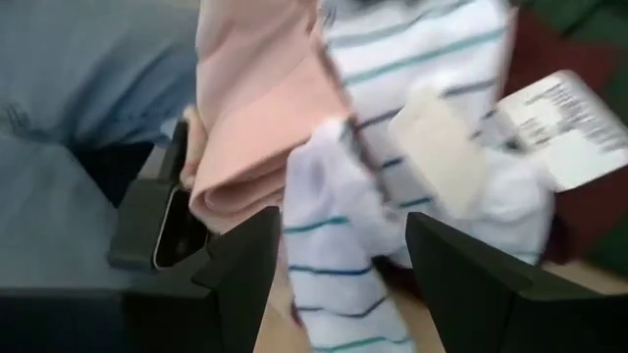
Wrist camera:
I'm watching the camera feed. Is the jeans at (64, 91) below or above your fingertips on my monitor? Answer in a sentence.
The jeans at (64, 91) appears above the fingertips in the picture.

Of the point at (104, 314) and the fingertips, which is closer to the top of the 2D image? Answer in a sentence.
The fingertips are nearer the top of the 2D image than the point at (104, 314).

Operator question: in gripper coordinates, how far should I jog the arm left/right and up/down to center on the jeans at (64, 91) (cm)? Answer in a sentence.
The in-plane displacement from the gripper axis to the jeans at (64, 91) amounts to 20.6 cm to the left and 3.2 cm up.

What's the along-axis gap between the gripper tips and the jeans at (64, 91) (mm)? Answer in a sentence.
The fingertips would come level with the jeans at (64, 91) after a forward move of 158 mm.

